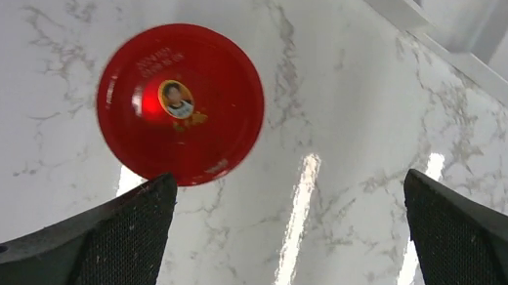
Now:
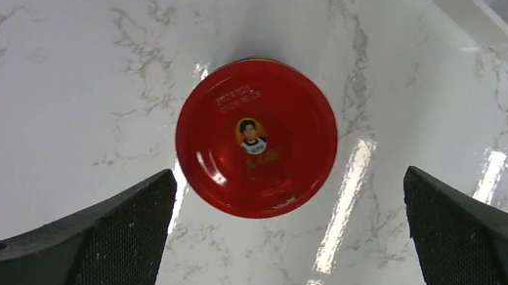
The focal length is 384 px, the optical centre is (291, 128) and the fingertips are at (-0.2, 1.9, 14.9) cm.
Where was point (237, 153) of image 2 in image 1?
[163, 118]
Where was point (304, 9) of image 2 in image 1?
[229, 1]
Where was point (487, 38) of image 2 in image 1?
[404, 22]
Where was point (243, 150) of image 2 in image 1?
[169, 114]
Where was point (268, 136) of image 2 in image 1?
[194, 99]
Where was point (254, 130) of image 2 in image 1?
[179, 93]
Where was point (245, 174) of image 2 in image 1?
[173, 138]
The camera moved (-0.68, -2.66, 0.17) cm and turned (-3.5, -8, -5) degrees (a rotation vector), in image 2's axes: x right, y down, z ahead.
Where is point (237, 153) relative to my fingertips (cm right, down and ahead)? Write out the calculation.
In image 1: (163, 118)
Lens distortion: small
With the camera's turn undone = (163, 118) rotated by (3.5, 8, 5) degrees = (222, 87)
Disparity in y = 87 - 153 = -66 px
Pixels from centre = 87 - 128 = -41 px
Depth = (focal length · move down - pixels from centre · move ahead) / disparity = (384 · (-2.66) - (-41) · 0.17) / (-66) = (-1021.44 - (-6.97)) / (-66) = -1014.47 / (-66) = 15.4 cm
Right of the camera = (x - centre x) · depth / focal length = (237 - 291) · 15.4 / 384 = -2.2 cm
Down from the camera = (y - centre y) · depth / focal length = (153 - 128) · 15.4 / 384 = 1.0 cm
From the fingertips = (right, down, depth) - fingertips = (-2.2, 1.0, 15.4) - (-0.2, 1.9, 14.9) = (-2.0, -0.9, 0.5) cm
Is that point where the fingertips would close? maybe
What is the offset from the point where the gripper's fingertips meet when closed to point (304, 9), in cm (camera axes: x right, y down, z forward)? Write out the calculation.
In image 1: (229, 1)
Lens distortion: small
With the camera's turn undone = (229, 1) rotated by (3.5, 8, 5) degrees = (295, -27)
Disparity in y = -27 - 9 = -36 px
Pixels from centre = -27 - 128 = -155 px
Depth = (focal length · move down - pixels from centre · move ahead) / disparity = (384 · (-2.66) - (-155) · 0.17) / (-36) = (-1021.44 - (-26.35)) / (-36) = -995.09 / (-36) = 27.6 cm
Right of the camera = (x - centre x) · depth / focal length = (304 - 291) · 27.6 / 384 = 0.9 cm
Down from the camera = (y - centre y) · depth / focal length = (9 - 128) · 27.6 / 384 = -8.6 cm
From the fingertips = (right, down, depth) - fingertips = (0.9, -8.6, 27.6) - (-0.2, 1.9, 14.9) = (1.1, -10.5, 12.7) cm
Is that point where the fingertips would close? no
